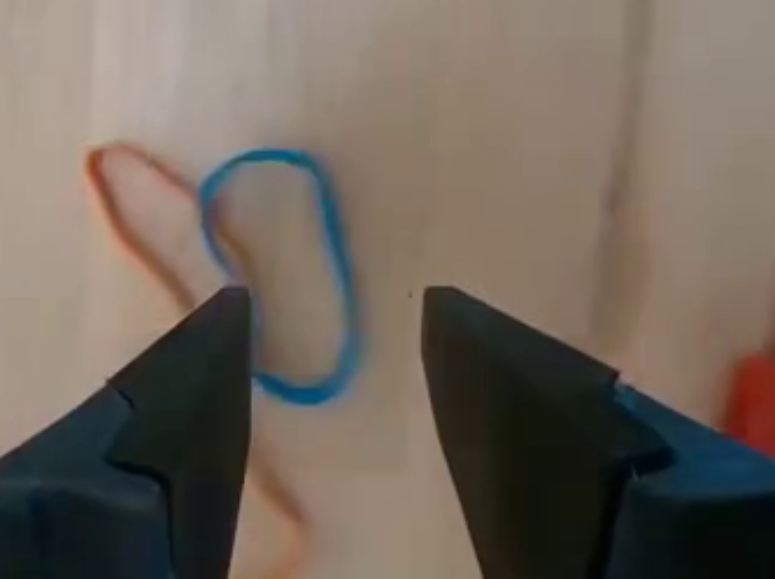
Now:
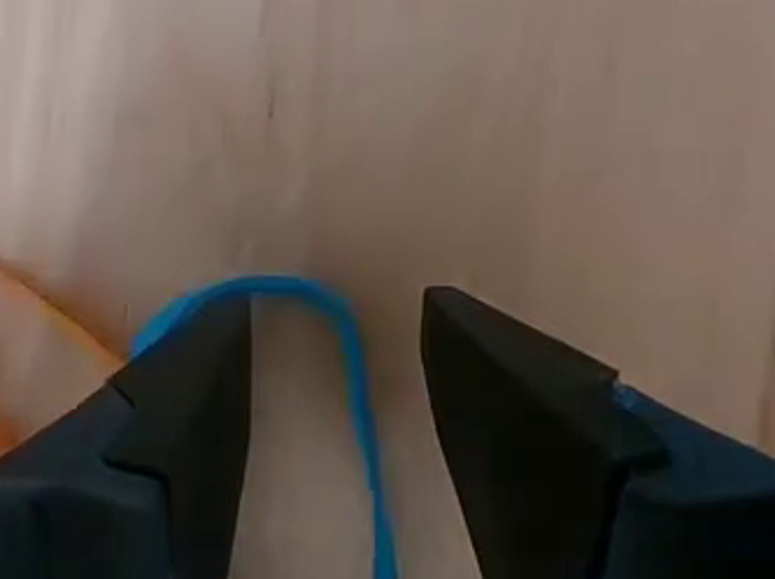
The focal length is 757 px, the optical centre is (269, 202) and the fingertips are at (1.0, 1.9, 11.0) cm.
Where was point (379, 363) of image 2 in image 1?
[346, 208]
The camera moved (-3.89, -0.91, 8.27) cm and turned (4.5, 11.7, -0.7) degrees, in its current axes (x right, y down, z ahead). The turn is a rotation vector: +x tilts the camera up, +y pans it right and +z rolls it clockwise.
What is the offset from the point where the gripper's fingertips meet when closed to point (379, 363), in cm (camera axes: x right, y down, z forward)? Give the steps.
In image 1: (346, 208)
Lens distortion: small
With the camera's turn undone = (346, 208) rotated by (-4.5, -11.7, 0.7) degrees = (190, 268)
Shift in x = 190 − 379 = -189 px
Pixels from centre = 190 − 269 = -79 px
Depth = (focal length × move right − pixels from centre × move ahead) / shift = (757 × (-3.89) − (-79) × 8.27) / (-189) = (-2944.73 − (-653.33)) / (-189) = -2291.4 / (-189) = 12.1 cm
Right of the camera = (x − centre x) × depth / focal length = (379 − 269) × 12.1 / 757 = 1.8 cm
Down from the camera = (y − centre y) × depth / focal length = (363 − 202) × 12.1 / 757 = 2.6 cm
From the fingertips = (right, down, depth) − fingertips = (1.8, 2.6, 12.1) − (1.0, 1.9, 11.0) = (0.8, 0.7, 1.1) cm
Would closing now pinch that exact spot? maybe
